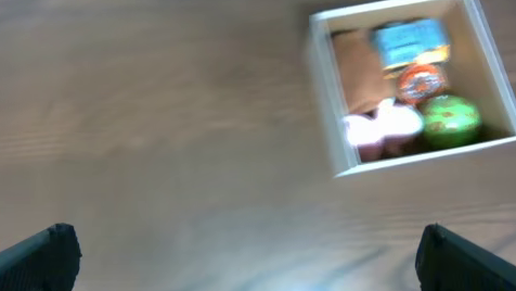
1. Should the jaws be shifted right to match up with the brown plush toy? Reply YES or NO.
YES.
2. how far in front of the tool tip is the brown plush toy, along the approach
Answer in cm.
32 cm or so.
